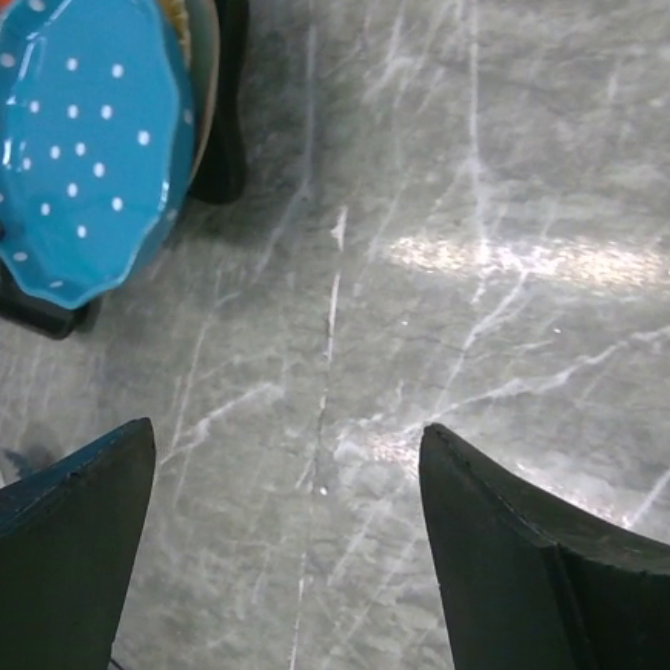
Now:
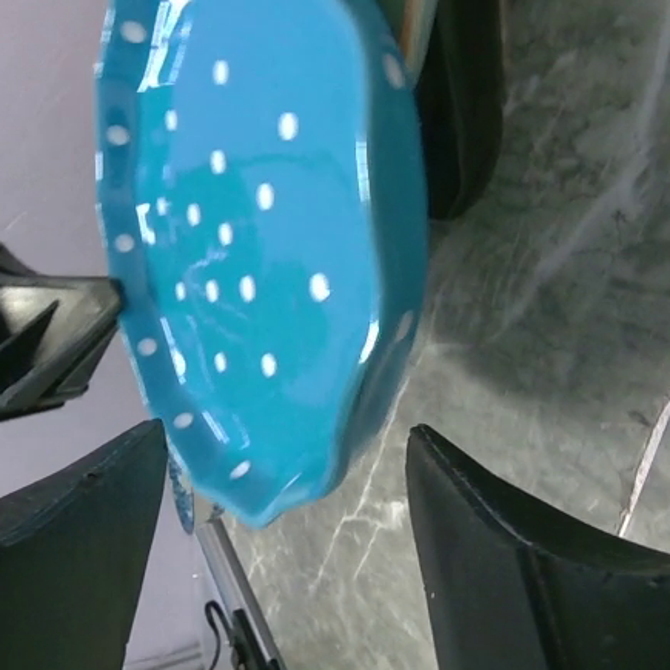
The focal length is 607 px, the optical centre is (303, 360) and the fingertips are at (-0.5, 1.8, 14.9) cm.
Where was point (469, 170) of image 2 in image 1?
[234, 177]
